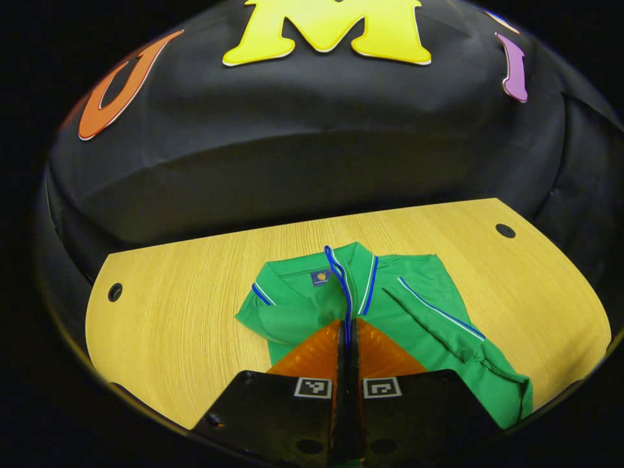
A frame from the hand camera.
As far as I can tell, point (205, 305) is 9.5in from the camera.
Point (331, 177) has a depth from the camera of 13.1in.
The depth of point (322, 195) is 14.0in.
From the camera's viewpoint, the farther of point (320, 362) and point (338, 236) is point (338, 236).
The estimated depth of point (232, 182) from the camera is 12.3in.
The camera sees point (214, 270) at a depth of 11.5in.
The 3D distance between point (322, 195) and point (338, 236) comes to 3.5in.
